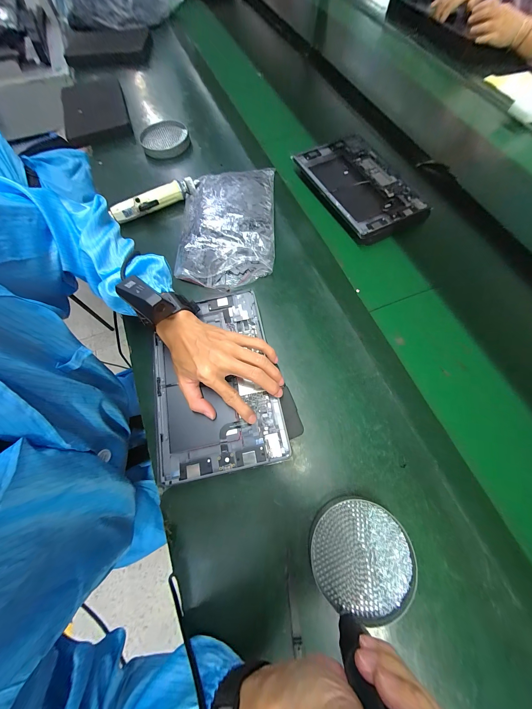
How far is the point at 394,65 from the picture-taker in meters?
0.796

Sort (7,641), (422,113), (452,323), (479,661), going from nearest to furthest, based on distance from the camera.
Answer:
(7,641), (479,661), (452,323), (422,113)

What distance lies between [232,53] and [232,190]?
710mm

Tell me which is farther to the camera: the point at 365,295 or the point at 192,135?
the point at 192,135

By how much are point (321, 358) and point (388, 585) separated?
274 mm

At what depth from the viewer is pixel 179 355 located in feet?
0.968

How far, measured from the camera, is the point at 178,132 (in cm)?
53.0

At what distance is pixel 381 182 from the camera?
463 mm

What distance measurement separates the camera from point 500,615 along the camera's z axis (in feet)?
0.797

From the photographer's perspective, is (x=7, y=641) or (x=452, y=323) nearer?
(x=7, y=641)

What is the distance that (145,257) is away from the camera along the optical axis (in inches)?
11.91

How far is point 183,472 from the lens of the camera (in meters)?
0.285

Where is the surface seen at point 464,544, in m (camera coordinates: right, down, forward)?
(0.234, 0.224, 0.265)

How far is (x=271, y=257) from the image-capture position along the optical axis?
0.403 m

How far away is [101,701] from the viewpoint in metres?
0.206

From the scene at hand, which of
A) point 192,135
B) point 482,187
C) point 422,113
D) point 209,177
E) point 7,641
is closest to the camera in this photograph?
point 7,641

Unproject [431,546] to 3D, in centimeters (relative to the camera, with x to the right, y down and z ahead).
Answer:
(19.7, 22.9, 26.7)

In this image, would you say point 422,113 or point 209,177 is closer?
point 209,177

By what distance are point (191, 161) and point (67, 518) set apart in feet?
2.239

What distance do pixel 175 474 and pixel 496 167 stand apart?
110.2 centimetres

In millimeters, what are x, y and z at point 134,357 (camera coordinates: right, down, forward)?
(-216, 6, 369)

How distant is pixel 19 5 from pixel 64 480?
1.394m

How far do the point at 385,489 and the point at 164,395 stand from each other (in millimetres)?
322
